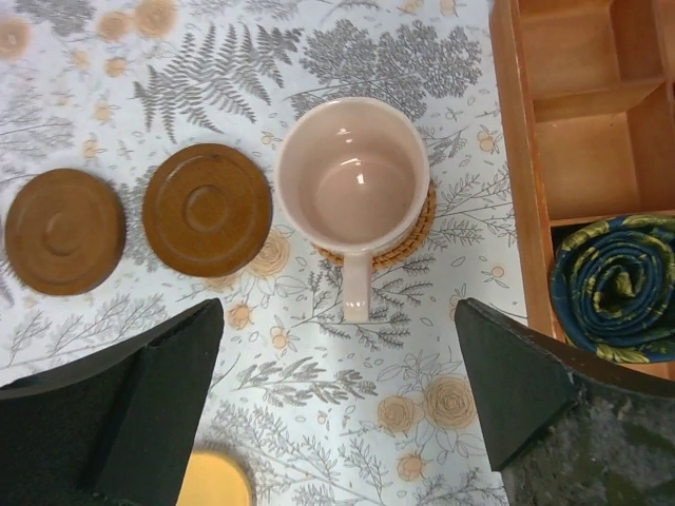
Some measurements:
Q: Is the round woven rattan coaster located at column 385, row 260 down or up from the white cup located at column 352, row 163, going by the image?
A: down
Q: do the fingertips overshoot the round woven rattan coaster located at column 385, row 260 when the gripper goes 8 inches forward? True or false?
A: true
Q: Right or left — which way should the gripper go to back away from the round woven rattan coaster located at column 385, row 260?
A: left
Q: If the gripper moves 4 inches forward, will its fingertips undershoot the white cup located at column 352, row 163? True or false?
A: true
